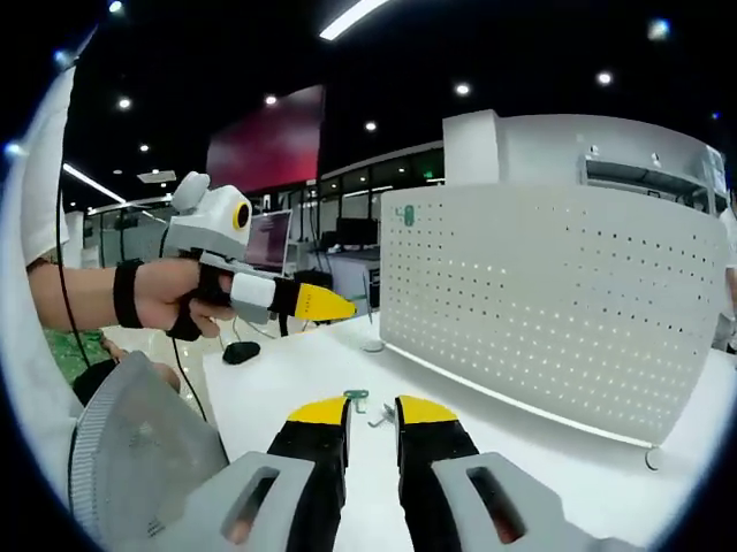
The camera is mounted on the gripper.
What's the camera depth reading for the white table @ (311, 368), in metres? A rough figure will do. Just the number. 0.49
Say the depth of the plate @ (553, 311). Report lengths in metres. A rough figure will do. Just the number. 0.29
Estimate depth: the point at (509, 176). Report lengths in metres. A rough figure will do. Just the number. 2.29
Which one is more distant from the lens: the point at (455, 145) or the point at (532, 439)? point at (455, 145)
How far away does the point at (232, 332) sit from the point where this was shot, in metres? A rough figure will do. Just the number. 2.31
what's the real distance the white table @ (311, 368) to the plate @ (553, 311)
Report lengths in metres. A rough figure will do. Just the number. 0.47
